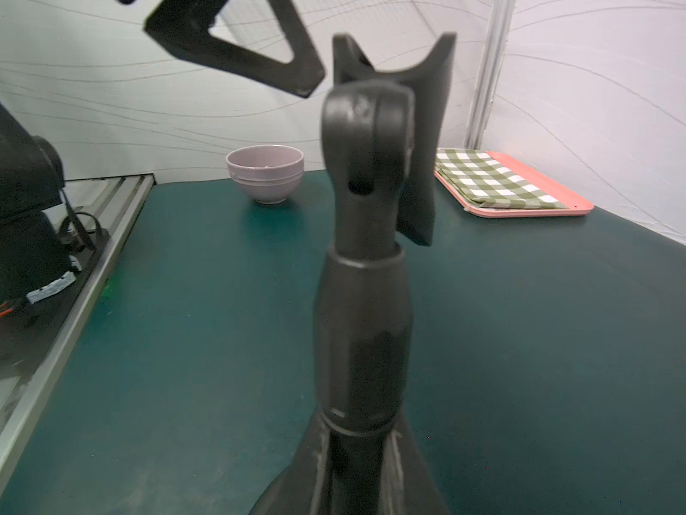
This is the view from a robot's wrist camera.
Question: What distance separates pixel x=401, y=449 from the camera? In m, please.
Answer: Roughly 0.068 m.

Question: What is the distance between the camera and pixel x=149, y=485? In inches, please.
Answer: Roughly 6.6 in from the viewpoint.

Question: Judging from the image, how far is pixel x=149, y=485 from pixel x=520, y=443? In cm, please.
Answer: Around 22.9 cm, point to point.

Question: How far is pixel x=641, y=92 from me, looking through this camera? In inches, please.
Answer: I'd say 17.0 in.

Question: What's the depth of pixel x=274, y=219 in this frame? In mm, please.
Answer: It's about 435 mm away.

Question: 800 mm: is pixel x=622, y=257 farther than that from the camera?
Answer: No.

